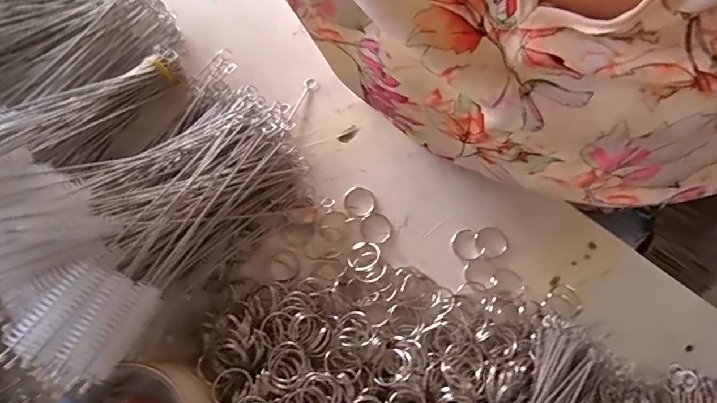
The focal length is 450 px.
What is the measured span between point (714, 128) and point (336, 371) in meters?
0.244

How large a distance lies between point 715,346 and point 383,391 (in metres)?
0.239

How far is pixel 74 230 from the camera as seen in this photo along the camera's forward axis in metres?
0.256

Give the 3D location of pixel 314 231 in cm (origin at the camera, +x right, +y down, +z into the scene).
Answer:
(-3.4, 2.3, 35.1)

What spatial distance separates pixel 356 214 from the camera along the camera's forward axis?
0.355 metres

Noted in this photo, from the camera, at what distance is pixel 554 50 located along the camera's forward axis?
0.637 ft

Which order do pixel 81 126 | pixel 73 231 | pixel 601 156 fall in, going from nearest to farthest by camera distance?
pixel 601 156, pixel 73 231, pixel 81 126

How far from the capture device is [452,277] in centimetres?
33.9

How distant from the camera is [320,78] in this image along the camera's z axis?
39.3cm

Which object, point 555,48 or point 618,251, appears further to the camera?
point 618,251

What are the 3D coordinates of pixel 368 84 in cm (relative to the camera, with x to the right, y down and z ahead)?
(0.6, -6.9, 26.6)

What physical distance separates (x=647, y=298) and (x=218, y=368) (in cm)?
30.8

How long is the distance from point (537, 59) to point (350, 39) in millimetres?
101

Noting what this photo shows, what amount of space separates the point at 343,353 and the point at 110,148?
235mm

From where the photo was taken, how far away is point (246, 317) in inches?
11.97

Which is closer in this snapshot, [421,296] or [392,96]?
[392,96]

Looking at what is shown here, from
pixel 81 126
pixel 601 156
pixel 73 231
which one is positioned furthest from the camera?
pixel 81 126

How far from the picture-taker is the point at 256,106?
354mm

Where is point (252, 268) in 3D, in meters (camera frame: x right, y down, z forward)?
(-0.080, 0.050, 0.340)

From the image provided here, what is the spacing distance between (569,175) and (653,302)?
16.0 centimetres

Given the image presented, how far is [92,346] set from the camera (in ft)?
0.726

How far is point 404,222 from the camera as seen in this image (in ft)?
1.156

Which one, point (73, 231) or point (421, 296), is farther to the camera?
point (421, 296)
